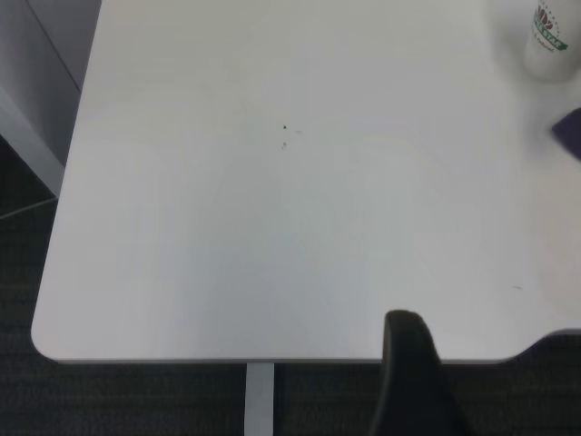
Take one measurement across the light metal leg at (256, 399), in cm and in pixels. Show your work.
Real span ≈ 6.2 cm
Endpoints: (245, 399), (273, 399)
Apparent span = 273 - 245 = 28 px
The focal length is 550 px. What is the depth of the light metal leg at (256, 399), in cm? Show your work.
Distance from the camera = focal length * real span / apparent span = 550 * 6.2 / 28 = 121.8 cm
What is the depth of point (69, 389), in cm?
132.4
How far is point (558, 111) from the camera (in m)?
0.57
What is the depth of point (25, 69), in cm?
70.3
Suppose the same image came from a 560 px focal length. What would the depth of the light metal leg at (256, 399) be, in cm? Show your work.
Distance from the camera = focal length * real span / apparent span = 560 * 6.2 / 28 = 124.0 cm
